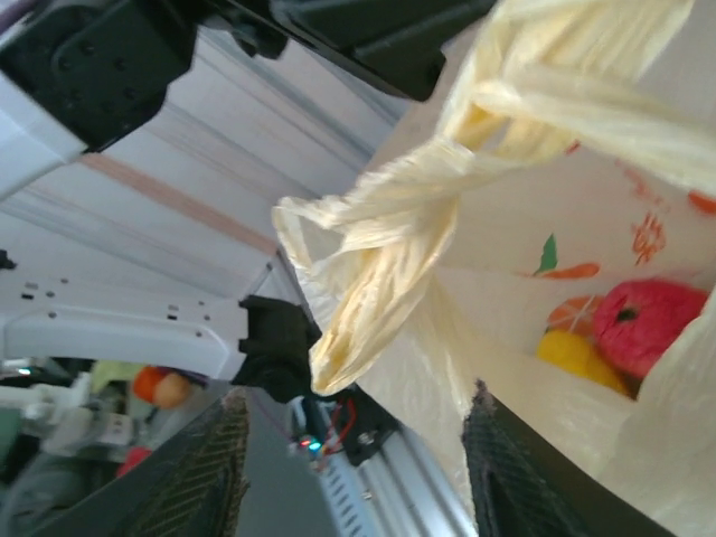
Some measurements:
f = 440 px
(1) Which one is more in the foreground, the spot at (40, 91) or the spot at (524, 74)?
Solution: spot at (524, 74)
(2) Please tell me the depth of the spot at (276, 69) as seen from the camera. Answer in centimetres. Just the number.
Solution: 62.3
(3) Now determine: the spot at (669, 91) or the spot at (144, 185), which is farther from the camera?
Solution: spot at (144, 185)
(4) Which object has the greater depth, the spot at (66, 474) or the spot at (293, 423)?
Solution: spot at (66, 474)
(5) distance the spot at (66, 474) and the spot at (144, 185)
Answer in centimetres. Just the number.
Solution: 61.8
